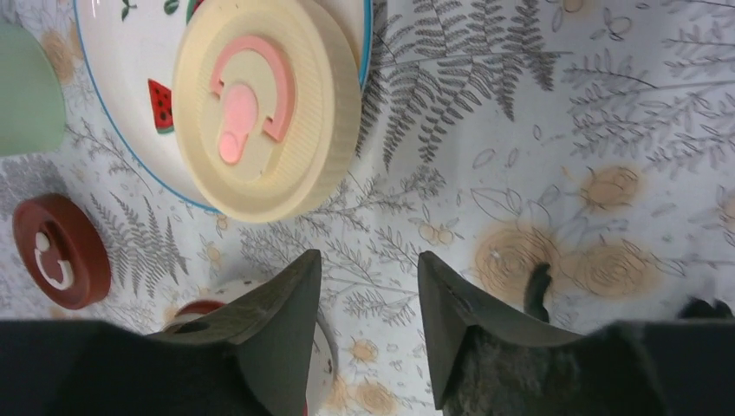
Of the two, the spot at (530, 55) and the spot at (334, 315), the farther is the spot at (334, 315).
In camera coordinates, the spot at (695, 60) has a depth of 13.8 cm.
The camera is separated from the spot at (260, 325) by 7.5 cm.
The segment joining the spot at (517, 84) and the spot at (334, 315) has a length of 17.6 cm.
